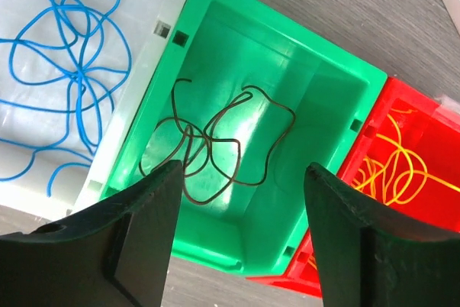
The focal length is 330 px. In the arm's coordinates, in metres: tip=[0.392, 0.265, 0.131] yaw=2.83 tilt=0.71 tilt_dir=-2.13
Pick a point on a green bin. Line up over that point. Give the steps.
Green bin: at (239, 46)
Spot straight below the gripper: (214, 124)
Gap right in the picture: about 0.019 m
Gap up in the picture: about 0.059 m
Picture right, in the arm's axes = (cos(yaw), sin(yaw)) = (cos(2.83), sin(2.83)) = (-0.952, 0.307)
Picture up, in the arm's axes = (-sin(yaw), cos(yaw)) = (-0.307, -0.952)
Move = gap right * picture right + gap up * picture up = 0.019 * (-0.952, 0.307) + 0.059 * (-0.307, -0.952) = (-0.036, -0.050) m
Goal = tip + move = (0.392, 0.265) + (-0.036, -0.050) = (0.356, 0.215) m
Distance to move = sqrt((-0.036)^2 + (-0.050)^2) = 0.062 m
Already lined up (within 0.02 m)? 0.062 >= 0.02, so no
